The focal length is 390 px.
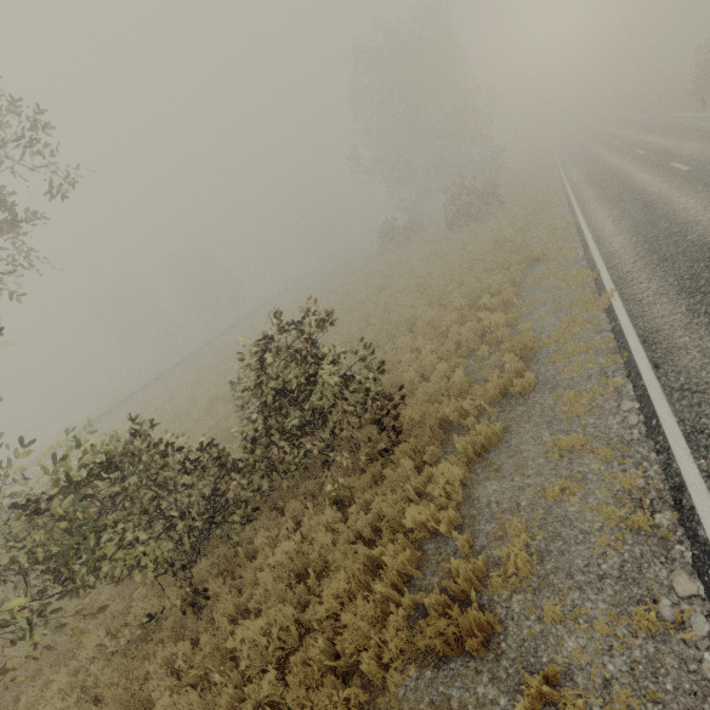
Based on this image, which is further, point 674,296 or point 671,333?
point 674,296

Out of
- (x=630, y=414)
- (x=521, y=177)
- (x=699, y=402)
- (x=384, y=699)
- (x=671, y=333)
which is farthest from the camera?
(x=521, y=177)

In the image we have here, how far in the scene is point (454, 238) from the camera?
25.8 metres

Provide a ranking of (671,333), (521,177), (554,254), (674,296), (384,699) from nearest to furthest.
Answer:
(384,699) → (671,333) → (674,296) → (554,254) → (521,177)

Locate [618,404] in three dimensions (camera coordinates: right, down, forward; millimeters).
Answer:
(4297, 800, 6328)

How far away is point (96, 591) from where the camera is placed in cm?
882

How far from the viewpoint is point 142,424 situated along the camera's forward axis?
7687mm

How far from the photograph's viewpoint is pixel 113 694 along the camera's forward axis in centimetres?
586

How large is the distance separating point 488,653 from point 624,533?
81.9 inches

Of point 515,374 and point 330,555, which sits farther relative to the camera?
point 515,374

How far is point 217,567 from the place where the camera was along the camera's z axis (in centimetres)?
789

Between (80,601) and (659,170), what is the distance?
23.7 metres

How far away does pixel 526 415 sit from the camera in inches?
286

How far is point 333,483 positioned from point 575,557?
439 centimetres

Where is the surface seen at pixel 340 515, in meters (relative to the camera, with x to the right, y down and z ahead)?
(-0.27, 2.98, 7.37)

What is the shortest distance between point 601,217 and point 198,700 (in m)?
17.5

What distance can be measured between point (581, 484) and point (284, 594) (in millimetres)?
4752

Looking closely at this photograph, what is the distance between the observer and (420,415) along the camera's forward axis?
884cm

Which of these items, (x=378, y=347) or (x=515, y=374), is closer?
(x=515, y=374)

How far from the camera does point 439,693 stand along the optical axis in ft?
13.7

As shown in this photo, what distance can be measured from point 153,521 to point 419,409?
18.2 feet

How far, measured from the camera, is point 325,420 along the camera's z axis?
841 cm

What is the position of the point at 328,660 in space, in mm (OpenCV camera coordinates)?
(-337, 3883, 5086)
